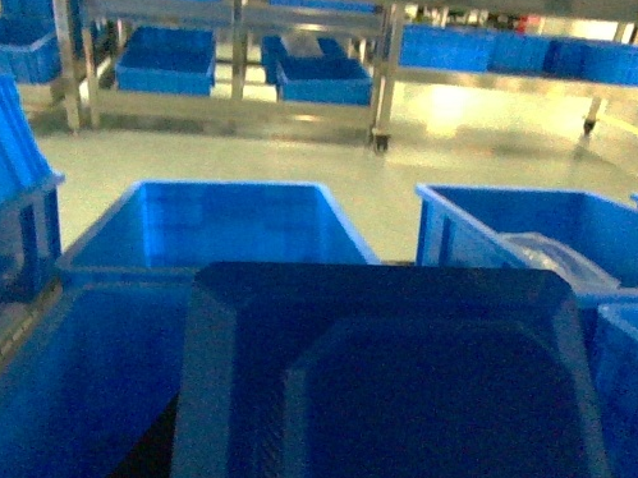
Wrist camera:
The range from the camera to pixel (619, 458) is 448 mm.
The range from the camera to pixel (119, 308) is 454 mm.
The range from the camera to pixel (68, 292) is 435 mm.
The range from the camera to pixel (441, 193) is 929 mm.
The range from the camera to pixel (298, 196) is 880 mm.
